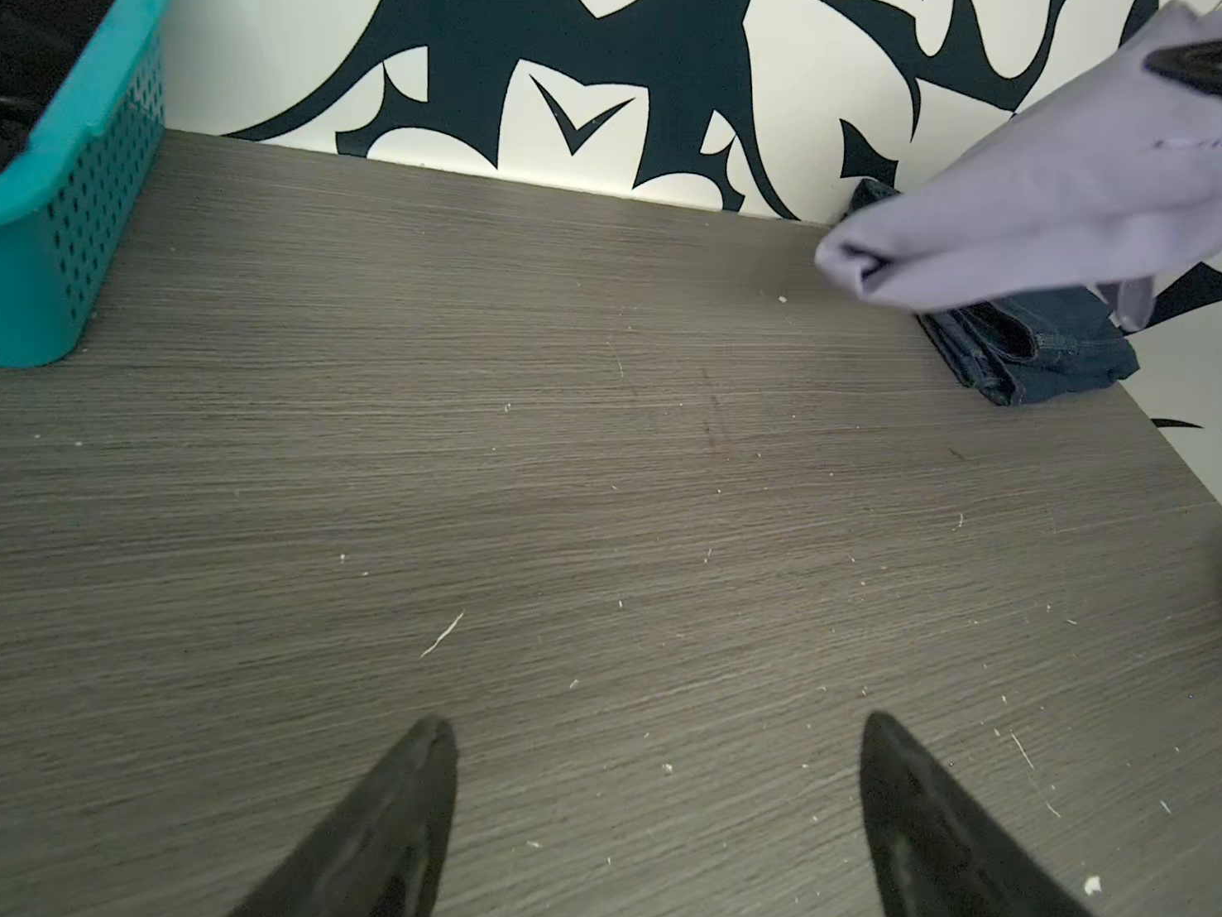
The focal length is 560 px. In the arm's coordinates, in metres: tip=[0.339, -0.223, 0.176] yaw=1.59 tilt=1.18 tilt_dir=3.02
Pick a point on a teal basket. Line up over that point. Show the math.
Teal basket: at (3, 290)
Going straight down, the gripper lands at: (510, 853)
Error right in the image ≈ -0.222 m
Error up in the image ≈ 0.155 m
Image right, in the arm's axes = (cos(yaw), sin(yaw)) = (cos(1.59), sin(1.59)) = (-0.019, 1.000)
Image up, in the arm's axes = (-sin(yaw), cos(yaw)) = (-1.000, -0.019)
Move = error right × image right + error up × image up = -0.222 × (-0.019, 1.000) + 0.155 × (-1.000, -0.019) = (-0.151, -0.225) m
New position = tip + move = (0.339, -0.223) + (-0.151, -0.225) = (0.188, -0.448) m
Distance to move = √((-0.151)² + (-0.225)²) = 0.271 m
Lined up to begin with (within 0.02 m)? 0.271 ≥ 0.02, so no
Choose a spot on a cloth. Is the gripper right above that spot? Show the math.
Cloth: at (1112, 187)
Going straight down, the gripper lands at: (510, 853)
Error right in the image ≈ 0.226 m
Error up in the image ≈ 0.233 m
Image right, in the arm's axes = (cos(yaw), sin(yaw)) = (cos(1.59), sin(1.59)) = (-0.019, 1.000)
Image up, in the arm's axes = (-sin(yaw), cos(yaw)) = (-1.000, -0.019)
Move = error right × image right + error up × image up = 0.226 × (-0.019, 1.000) + 0.233 × (-1.000, -0.019) = (-0.237, 0.222) m
New position = tip + move = (0.339, -0.223) + (-0.237, 0.222) = (0.102, -0.001) m
Distance to move = √((-0.237)² + 0.222²) = 0.325 m
Lined up (within 0.02 m)? 0.325 ≥ 0.02, so no
